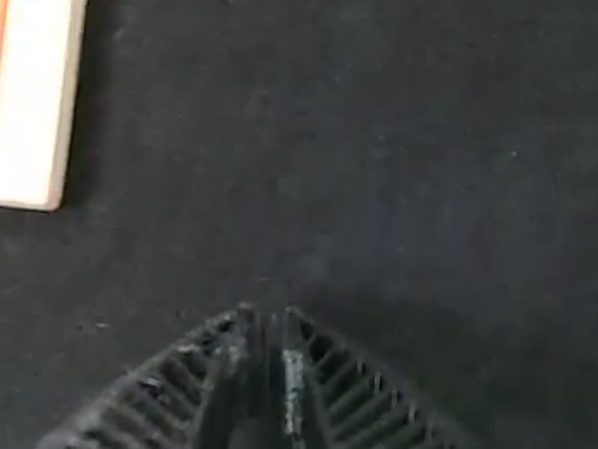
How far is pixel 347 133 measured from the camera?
137mm

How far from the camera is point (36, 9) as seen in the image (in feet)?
0.427

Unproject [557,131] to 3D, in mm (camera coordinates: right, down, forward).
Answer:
(47, -17, 140)

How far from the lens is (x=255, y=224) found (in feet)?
0.446

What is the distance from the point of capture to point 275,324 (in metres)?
0.135

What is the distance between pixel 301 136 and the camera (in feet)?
0.449

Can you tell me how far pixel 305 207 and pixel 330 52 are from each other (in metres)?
0.028

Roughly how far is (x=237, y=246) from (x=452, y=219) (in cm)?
3.8

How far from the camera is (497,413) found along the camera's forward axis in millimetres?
138

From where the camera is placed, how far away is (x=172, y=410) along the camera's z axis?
4.06 inches

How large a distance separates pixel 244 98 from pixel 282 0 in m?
0.019

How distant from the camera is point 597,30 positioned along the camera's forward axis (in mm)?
141

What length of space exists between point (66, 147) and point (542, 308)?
0.286 ft

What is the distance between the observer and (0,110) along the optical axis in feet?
0.421

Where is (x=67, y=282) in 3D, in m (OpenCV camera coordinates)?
(-0.039, 0.010, 0.133)

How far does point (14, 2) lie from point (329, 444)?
8.8 cm

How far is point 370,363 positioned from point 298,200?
36mm

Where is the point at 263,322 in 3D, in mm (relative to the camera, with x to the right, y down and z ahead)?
(-6, 17, 135)
